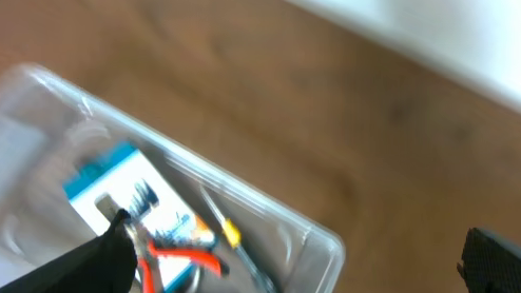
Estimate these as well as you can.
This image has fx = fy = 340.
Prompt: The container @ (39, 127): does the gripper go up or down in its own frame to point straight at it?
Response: down

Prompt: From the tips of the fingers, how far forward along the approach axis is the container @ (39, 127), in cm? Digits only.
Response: 25.1

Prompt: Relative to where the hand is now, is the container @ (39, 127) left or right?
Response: left

